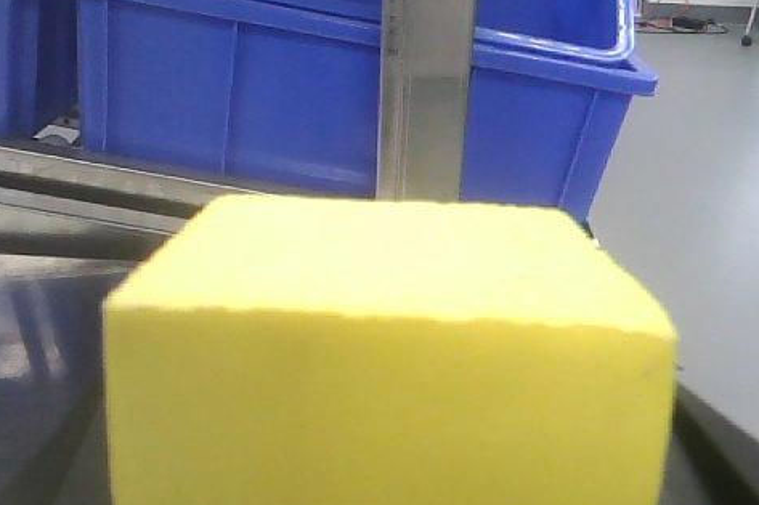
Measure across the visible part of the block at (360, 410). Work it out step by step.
Real span ≈ 5.5 cm
Opposite edges: (108, 410), (669, 410)
Apparent span = 669 − 108 = 561 px
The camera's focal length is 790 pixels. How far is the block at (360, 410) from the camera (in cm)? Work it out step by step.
Distance = focal length × real span ÷ apparent span = 790 × 5.5 ÷ 561 = 7.7 cm
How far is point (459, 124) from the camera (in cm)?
57.9
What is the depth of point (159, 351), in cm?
7.4
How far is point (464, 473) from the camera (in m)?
0.078
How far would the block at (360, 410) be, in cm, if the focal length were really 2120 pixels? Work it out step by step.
Distance = focal length × real span ÷ apparent span = 2120 × 5.5 ÷ 561 = 20.8 cm
